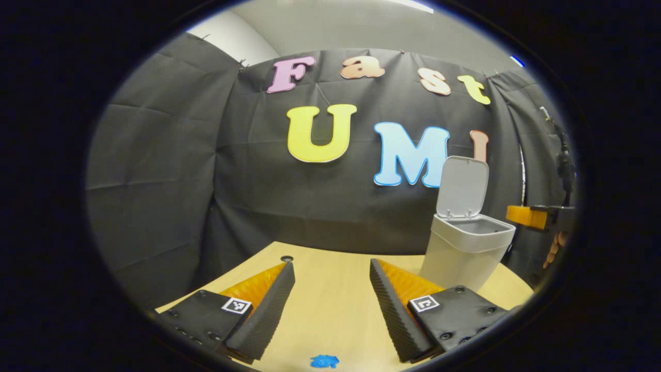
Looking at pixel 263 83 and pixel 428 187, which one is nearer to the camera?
pixel 428 187

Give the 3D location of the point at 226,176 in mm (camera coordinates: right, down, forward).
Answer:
(-623, -94, 852)

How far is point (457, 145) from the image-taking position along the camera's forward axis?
65.9cm

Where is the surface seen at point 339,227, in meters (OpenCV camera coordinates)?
(0.043, 0.204, 0.783)

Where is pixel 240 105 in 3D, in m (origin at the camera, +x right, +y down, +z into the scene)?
(-0.595, -0.637, 0.837)

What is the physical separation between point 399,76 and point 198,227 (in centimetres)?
163.2

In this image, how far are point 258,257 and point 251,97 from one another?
1.061m

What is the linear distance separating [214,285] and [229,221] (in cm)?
57.9

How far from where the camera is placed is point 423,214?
2.309ft

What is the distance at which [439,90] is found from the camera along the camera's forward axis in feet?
2.147

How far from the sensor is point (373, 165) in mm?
745

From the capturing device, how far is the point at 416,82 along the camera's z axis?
676 millimetres

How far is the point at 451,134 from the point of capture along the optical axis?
662 millimetres

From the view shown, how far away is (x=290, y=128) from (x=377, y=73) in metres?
0.646

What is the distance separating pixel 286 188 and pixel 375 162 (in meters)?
0.455

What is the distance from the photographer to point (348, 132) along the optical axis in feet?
2.479

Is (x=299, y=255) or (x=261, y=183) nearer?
(x=299, y=255)

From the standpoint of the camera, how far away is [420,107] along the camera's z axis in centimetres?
68.6

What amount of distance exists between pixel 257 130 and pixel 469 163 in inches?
40.12

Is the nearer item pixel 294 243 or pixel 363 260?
pixel 363 260

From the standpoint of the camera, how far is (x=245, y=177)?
83.7 centimetres
